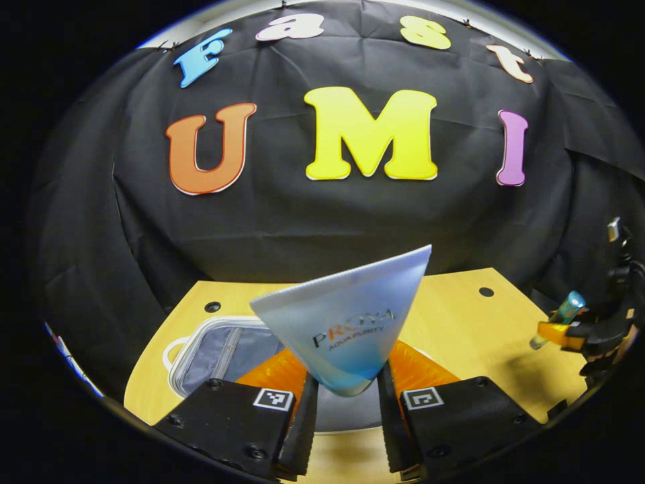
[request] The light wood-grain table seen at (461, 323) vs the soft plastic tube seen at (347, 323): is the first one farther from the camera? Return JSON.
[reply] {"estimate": true}
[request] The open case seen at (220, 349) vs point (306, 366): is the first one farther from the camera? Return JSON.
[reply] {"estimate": true}
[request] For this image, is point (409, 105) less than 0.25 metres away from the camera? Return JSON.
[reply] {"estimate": false}
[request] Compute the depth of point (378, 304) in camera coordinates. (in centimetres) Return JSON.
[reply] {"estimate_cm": 7.0}
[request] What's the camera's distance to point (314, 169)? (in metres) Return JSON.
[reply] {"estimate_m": 0.504}
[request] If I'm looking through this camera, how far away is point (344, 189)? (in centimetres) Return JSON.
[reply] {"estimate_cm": 51.9}
